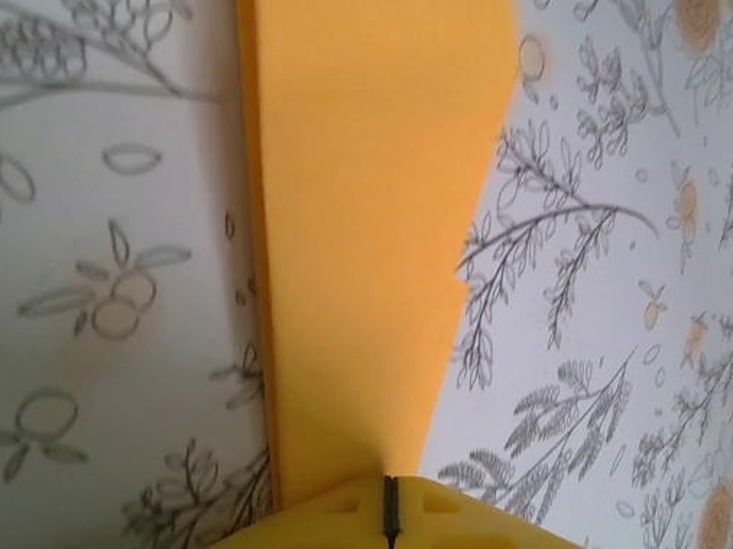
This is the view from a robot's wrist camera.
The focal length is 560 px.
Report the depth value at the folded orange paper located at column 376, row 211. It's 8.7 cm away.
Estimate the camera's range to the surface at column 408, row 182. Roughly 9.1 cm.
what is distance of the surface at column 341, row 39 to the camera Looks like 8.0 cm.
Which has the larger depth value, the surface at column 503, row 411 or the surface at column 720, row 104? The surface at column 720, row 104, it's more distant.
